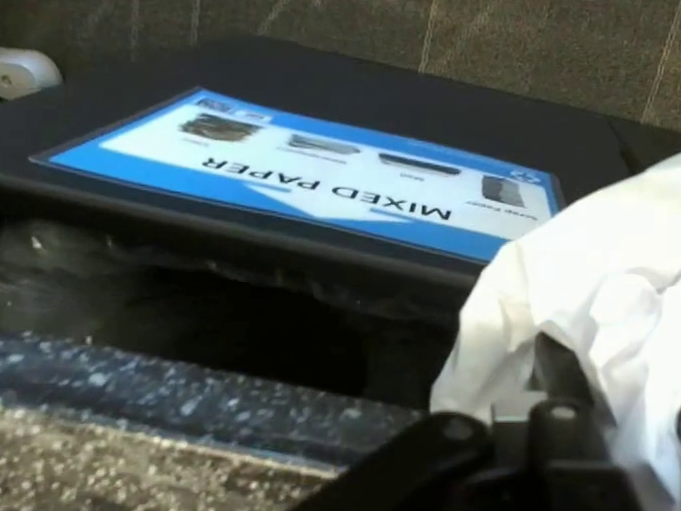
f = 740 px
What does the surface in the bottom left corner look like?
Speckled and stone-like
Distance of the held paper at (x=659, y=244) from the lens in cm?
14.1 cm
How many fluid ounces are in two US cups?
Two US cups hold 16 US fluid ounces.
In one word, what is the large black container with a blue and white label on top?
Bin
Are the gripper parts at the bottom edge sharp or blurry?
Blurry
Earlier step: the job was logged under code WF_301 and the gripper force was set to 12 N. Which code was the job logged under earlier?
WF_301
